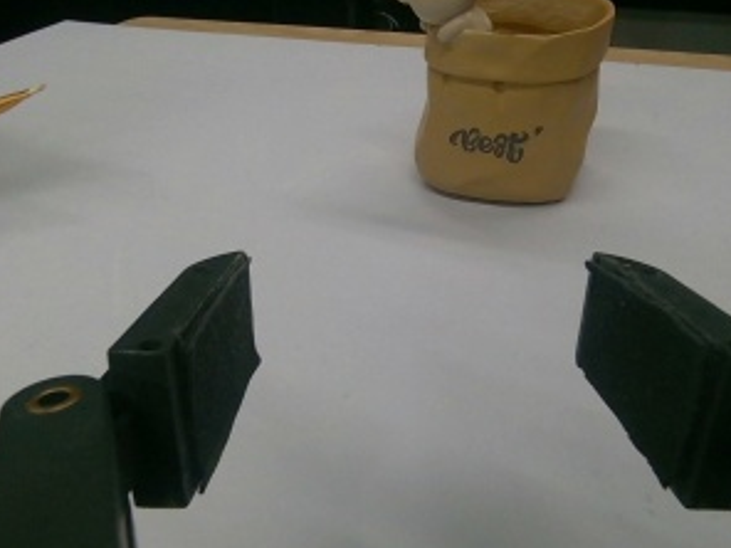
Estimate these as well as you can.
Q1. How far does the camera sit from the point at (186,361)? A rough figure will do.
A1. 0.07 m.

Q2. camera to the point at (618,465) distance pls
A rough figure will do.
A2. 0.15 m.

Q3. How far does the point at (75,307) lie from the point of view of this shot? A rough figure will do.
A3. 0.23 m.

